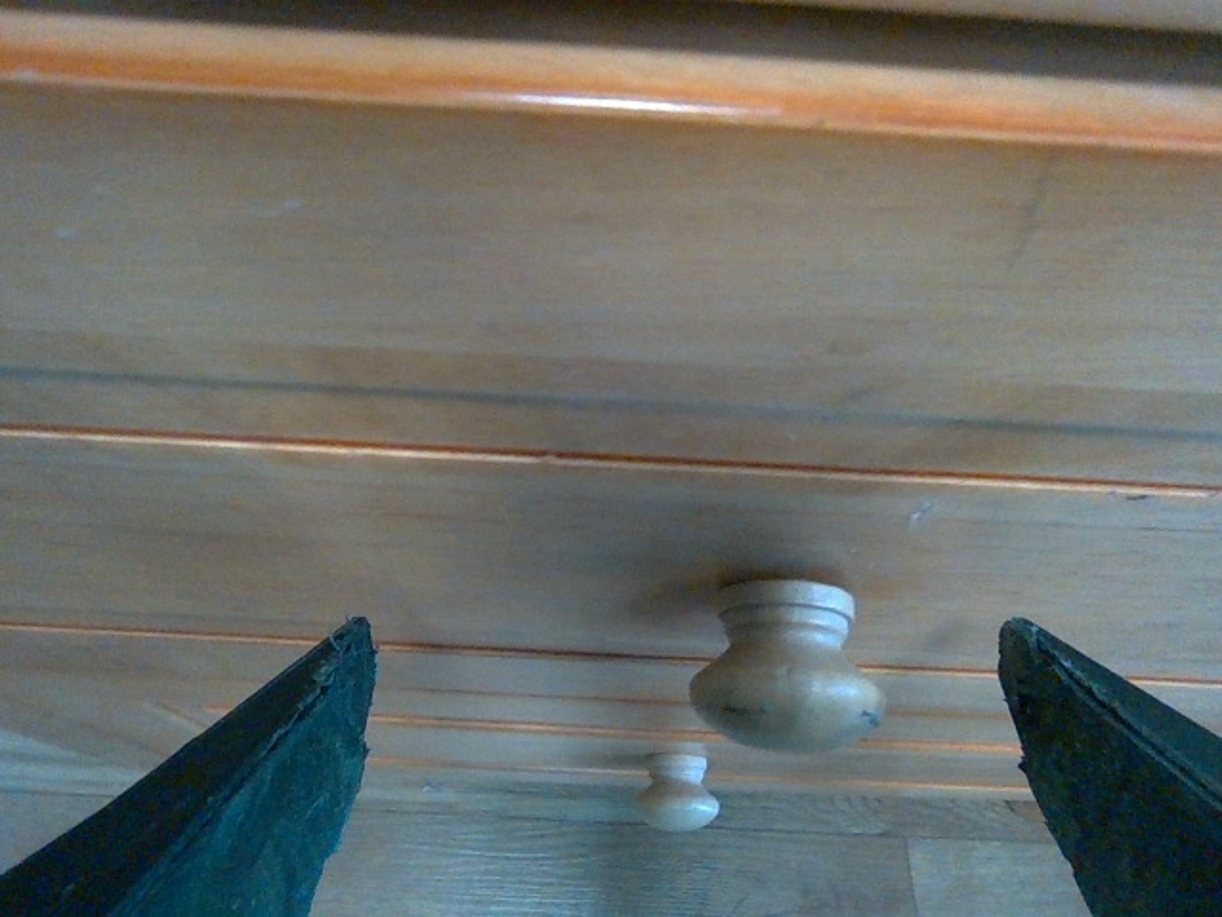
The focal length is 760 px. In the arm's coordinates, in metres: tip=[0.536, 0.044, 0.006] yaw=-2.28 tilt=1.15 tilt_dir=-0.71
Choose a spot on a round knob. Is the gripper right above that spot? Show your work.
Round knob: pixel (783, 665)
Spot straight below the gripper: (672, 638)
Gap right in the picture ≈ 0.013 m
Gap up in the picture ≈ -0.006 m
Picture right, in the arm's axes = (cos(yaw), sin(yaw)) = (cos(-2.28), sin(-2.28)) = (-0.651, -0.759)
Picture up, in the arm's axes = (-sin(yaw), cos(yaw)) = (0.759, -0.651)
Move = gap right × picture right + gap up × picture up = 0.013 × (-0.651, -0.759) + (-0.006) × (0.759, -0.651) = (-0.013, -0.006) m
New position = tip + move = (0.536, 0.044) + (-0.013, -0.006) = (0.523, 0.038) m
Length of the move = √((-0.013)² + (-0.006)²) = 0.014 m
Lined up (within 0.02 m)? 0.014 < 0.02, so yes
